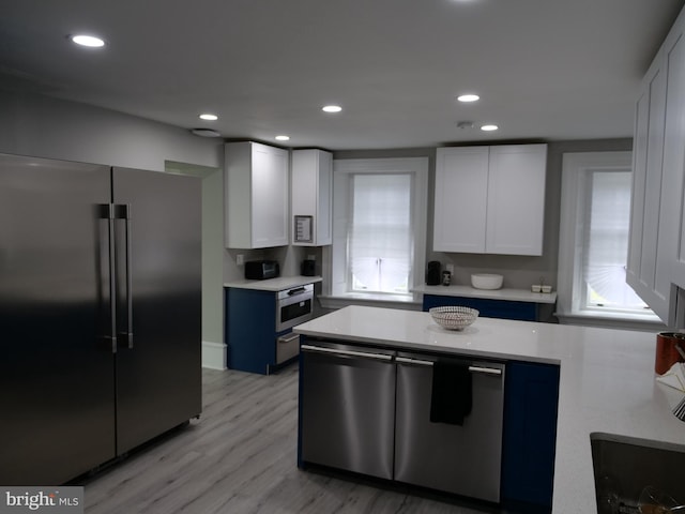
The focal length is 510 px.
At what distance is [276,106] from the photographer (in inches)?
137

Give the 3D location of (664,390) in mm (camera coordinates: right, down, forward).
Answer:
(1309, 542, 2094)

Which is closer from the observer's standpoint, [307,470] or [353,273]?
[307,470]

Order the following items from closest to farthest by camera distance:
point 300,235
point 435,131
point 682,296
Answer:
point 682,296 < point 435,131 < point 300,235

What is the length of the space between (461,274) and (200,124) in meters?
3.01

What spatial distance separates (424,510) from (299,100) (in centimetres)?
253

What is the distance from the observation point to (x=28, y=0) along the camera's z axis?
5.94 feet

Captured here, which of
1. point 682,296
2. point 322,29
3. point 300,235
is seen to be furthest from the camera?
point 300,235

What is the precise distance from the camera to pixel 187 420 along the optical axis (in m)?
3.68

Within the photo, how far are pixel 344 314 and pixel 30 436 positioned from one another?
6.23 feet

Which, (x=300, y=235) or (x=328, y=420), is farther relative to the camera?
(x=300, y=235)

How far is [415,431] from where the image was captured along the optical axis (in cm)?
286

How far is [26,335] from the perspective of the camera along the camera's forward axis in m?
2.53

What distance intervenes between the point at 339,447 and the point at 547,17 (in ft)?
8.00

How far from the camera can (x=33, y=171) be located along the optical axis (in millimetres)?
2523

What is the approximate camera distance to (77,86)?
3.00 m

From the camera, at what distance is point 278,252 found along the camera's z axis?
19.1 feet

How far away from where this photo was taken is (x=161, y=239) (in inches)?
130

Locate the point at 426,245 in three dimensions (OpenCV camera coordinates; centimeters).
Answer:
(91, -12, 559)

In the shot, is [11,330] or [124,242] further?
[124,242]

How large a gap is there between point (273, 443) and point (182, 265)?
4.54ft

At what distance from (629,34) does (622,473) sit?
1644 millimetres

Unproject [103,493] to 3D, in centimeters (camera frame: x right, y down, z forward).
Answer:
(-134, 132, 288)
